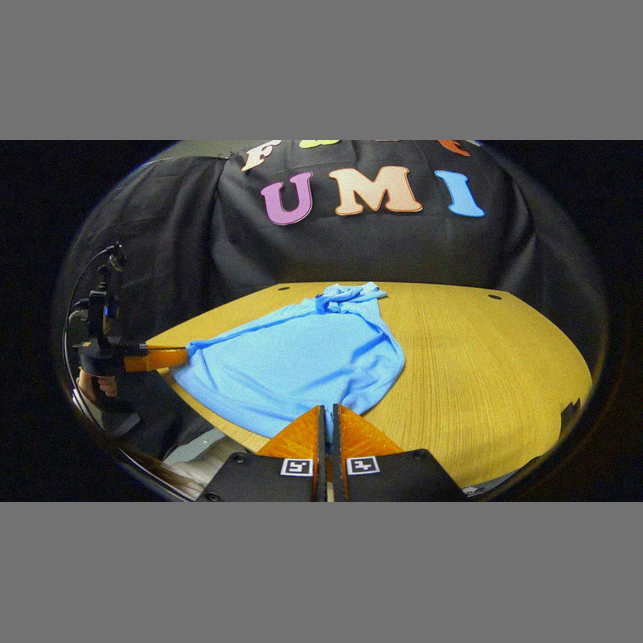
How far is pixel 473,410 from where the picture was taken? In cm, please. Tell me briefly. Close to 11.4 cm.
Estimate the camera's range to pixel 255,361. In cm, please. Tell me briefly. I'd estimate 25.7 cm.
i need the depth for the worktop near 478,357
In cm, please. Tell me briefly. 18.6 cm or so.
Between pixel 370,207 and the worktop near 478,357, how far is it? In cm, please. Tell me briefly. About 73.0 cm, straight-line.
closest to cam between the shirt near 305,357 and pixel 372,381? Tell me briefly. Pixel 372,381 sits closer.
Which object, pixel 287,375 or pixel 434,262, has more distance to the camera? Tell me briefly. pixel 434,262
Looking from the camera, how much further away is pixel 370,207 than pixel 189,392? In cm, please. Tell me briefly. Roughly 42.6 cm farther from the camera.
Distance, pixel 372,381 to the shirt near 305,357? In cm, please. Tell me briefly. It's about 10.4 cm.
